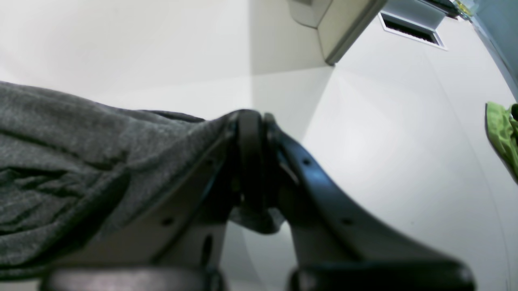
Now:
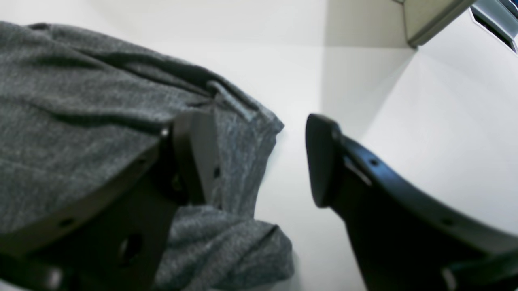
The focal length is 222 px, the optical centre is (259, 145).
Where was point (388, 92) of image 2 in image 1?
[314, 108]
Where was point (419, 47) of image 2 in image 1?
[335, 64]
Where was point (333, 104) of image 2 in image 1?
hidden
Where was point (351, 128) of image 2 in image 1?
hidden
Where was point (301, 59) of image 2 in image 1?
[230, 92]
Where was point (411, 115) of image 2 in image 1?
[336, 126]
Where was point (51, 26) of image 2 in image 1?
out of view
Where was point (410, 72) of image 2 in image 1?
[331, 87]
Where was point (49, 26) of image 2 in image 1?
out of view
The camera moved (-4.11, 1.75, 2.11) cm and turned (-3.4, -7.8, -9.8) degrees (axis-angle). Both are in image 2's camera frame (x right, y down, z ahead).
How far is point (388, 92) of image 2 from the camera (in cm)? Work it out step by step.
Match in image 1: (314, 108)
Lens distortion: small
With the camera's turn undone = (314, 108) rotated by (3.4, 7.8, 9.8) degrees = (355, 105)
Parallax in x = 355 − 388 = -33 px
Pixels from centre = 355 − 259 = 96 px
Depth = (focal length × move right − pixels from centre × move ahead) ÷ parallax = (222 × (-4.11) − 96 × 2.11) ÷ (-33) = (-912.42 − 202.56) ÷ (-33) = -1114.98 ÷ (-33) = 33.8 cm
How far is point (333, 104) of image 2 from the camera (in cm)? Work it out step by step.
Match in image 1: hidden, so can't triangulate
Depth ≈ 29.2 cm
